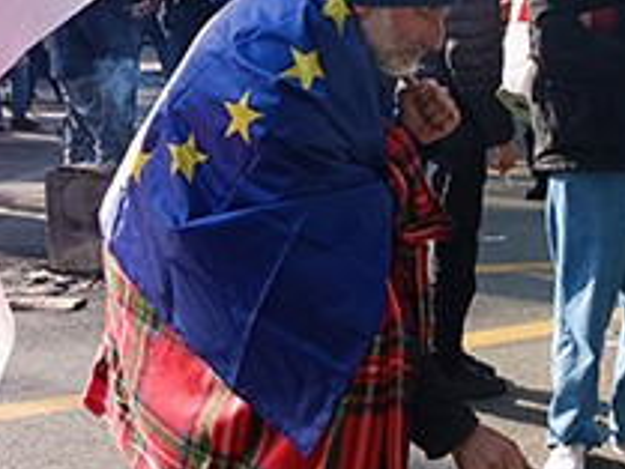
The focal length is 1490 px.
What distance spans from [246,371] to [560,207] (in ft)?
6.06

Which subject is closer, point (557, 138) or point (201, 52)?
point (201, 52)

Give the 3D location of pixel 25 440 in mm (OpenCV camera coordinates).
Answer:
(-906, 660, 5018)

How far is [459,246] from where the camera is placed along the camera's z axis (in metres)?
5.04

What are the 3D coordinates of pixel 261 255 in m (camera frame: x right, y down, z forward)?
(-0.09, 0.04, 2.67)

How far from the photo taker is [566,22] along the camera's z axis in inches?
164

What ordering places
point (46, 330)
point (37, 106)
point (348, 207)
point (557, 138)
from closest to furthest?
point (348, 207)
point (557, 138)
point (46, 330)
point (37, 106)

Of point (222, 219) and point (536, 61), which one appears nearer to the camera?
point (222, 219)

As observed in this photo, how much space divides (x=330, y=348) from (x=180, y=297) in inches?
12.1

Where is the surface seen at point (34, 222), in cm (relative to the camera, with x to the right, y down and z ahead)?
(-153, -7, 870)

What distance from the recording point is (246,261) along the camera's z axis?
268cm

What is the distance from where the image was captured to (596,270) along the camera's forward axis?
4.26 m

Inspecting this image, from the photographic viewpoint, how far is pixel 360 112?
2.72 m

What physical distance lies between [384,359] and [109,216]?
0.65 meters

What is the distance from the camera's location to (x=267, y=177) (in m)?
2.68

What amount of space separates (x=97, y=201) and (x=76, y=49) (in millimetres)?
1545

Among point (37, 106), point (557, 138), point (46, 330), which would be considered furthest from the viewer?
point (37, 106)

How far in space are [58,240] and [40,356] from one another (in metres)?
1.42

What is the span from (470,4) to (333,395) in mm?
2494

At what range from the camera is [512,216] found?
8482 mm

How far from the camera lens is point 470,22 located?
16.2 ft

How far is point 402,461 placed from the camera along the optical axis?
2.83 meters

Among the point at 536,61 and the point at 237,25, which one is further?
the point at 536,61
